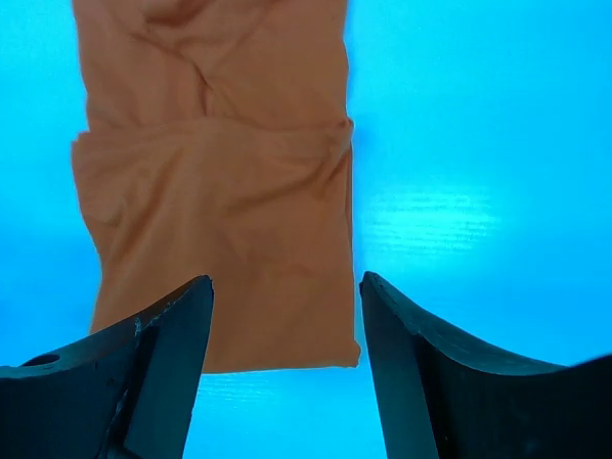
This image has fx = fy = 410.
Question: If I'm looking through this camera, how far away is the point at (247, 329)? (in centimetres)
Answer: about 26.9 centimetres

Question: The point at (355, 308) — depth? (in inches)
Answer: about 10.6 inches

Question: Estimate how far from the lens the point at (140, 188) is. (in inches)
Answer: about 10.8 inches

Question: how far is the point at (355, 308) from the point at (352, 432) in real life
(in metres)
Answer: about 0.089 metres

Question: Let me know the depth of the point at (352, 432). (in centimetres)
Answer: about 27.9 centimetres

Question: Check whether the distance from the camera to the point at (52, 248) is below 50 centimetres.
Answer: yes

